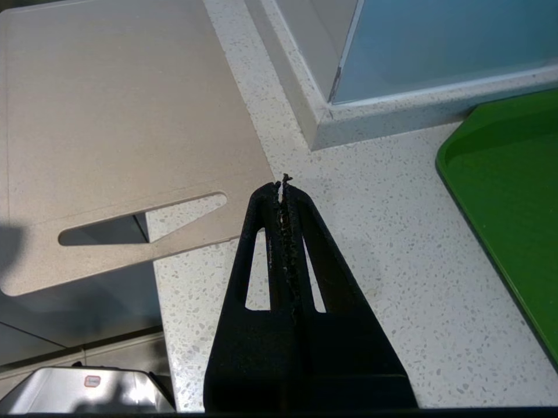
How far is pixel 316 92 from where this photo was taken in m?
0.35

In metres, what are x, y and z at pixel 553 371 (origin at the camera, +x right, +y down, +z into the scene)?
(0.208, 0.124, 0.300)

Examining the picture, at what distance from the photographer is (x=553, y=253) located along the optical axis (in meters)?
0.35

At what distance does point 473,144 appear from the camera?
39.1cm

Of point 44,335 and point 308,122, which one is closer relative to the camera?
point 308,122

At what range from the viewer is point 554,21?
34.7 cm

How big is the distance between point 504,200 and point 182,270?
307 mm

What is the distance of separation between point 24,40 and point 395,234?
0.48 metres

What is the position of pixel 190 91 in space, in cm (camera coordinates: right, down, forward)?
(-9.5, -12.8, 39.8)

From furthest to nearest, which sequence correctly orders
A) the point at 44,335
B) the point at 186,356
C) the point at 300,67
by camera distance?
the point at 44,335, the point at 300,67, the point at 186,356

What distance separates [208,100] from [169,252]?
17.6 centimetres

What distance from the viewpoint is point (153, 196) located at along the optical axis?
333 mm

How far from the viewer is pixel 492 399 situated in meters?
0.28

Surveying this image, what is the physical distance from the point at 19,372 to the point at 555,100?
140.3 centimetres

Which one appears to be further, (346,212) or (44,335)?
(44,335)

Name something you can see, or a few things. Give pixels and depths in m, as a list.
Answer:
- dark green flat mat (544, 232): 0.358 m
- cutting board (120, 122): 0.371 m

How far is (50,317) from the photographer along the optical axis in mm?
710

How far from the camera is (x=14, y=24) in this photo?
439 millimetres
